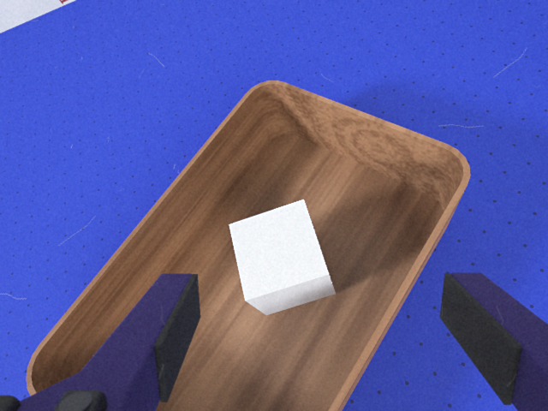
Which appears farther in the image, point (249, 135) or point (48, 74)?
point (48, 74)

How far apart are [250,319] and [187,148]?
14.4 cm

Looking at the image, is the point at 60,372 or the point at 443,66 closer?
the point at 60,372

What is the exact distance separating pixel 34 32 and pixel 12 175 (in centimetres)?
19.5

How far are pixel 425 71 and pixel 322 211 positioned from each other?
0.435ft

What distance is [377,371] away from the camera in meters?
0.194

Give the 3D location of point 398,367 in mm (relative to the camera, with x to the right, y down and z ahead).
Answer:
(65, 84, 192)

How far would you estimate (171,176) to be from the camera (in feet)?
0.922

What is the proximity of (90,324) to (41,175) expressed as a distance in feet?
0.564

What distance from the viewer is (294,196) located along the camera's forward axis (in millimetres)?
246

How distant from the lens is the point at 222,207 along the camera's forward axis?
0.838ft

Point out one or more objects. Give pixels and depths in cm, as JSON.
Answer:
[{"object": "cube", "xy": [280, 259], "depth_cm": 18.4}, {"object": "bin", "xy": [249, 172], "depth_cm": 26.3}]

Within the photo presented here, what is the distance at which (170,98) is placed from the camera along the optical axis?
1.045ft

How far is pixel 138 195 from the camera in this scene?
0.920ft

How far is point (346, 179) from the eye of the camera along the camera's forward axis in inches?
9.57

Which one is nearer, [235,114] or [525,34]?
[235,114]

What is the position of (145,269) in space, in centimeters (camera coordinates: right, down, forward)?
(-7.6, 3.8, 22.1)

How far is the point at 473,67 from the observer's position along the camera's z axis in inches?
10.30
